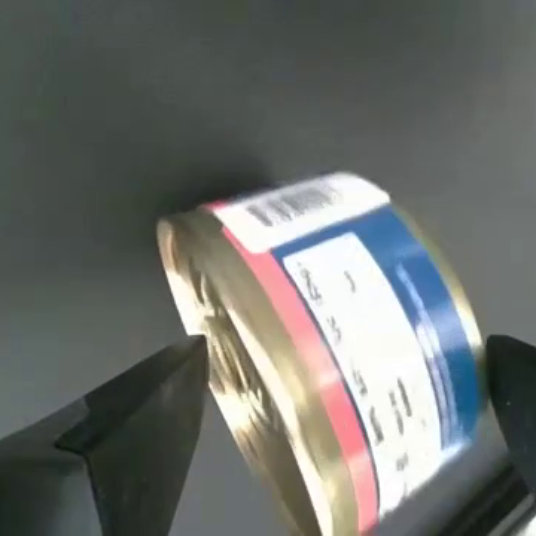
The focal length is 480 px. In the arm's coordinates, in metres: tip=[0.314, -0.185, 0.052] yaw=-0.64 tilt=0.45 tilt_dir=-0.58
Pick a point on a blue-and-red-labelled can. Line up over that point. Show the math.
Blue-and-red-labelled can: pixel (317, 289)
Where the gripper would land: (344, 352)
Offset right in the image ≈ -0.015 m
Offset up in the image ≈ 0.023 m
Image right, in the arm's axes = (cos(yaw), sin(yaw)) = (cos(-0.64), sin(-0.64)) = (0.802, -0.597)
Image up, in the arm's axes = (-sin(yaw), cos(yaw)) = (0.597, 0.802)
Move = offset right · image right + offset up · image up = -0.015 · (0.802, -0.597) + 0.023 · (0.597, 0.802) = (0.002, 0.027) m
Target = tip + move = (0.314, -0.185) + (0.002, 0.027) = (0.316, -0.158) m
Distance to move = √(0.002² + 0.027²) = 0.027 m
Lined up before the move (within 0.02 m)? 0.027 ≥ 0.02, so no
